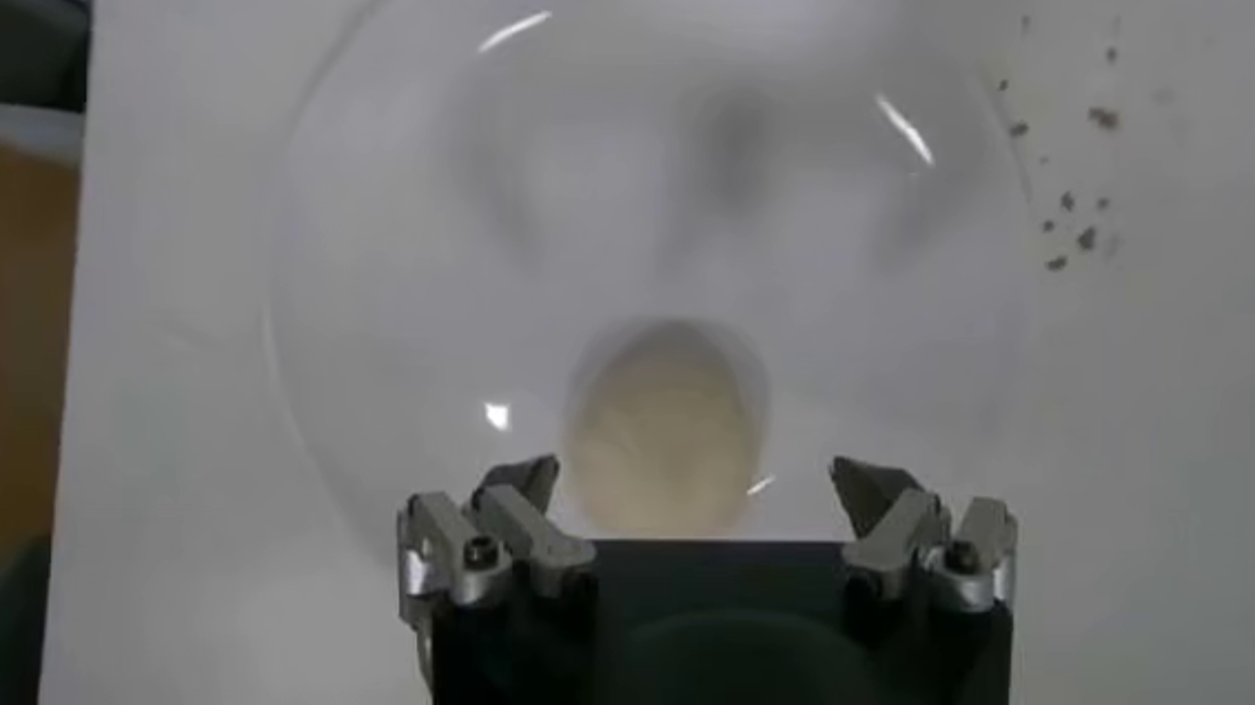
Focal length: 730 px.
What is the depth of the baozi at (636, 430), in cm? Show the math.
Actual span ~ 8.5 cm
Endpoints: (566, 430), (761, 430)
Span in the image = 761 - 566 = 195 px
Distance = focal length * actual span / span in the image = 730 * 8.5 / 195 = 31.8 cm
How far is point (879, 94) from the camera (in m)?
0.310
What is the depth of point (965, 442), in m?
0.328
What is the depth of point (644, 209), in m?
0.313
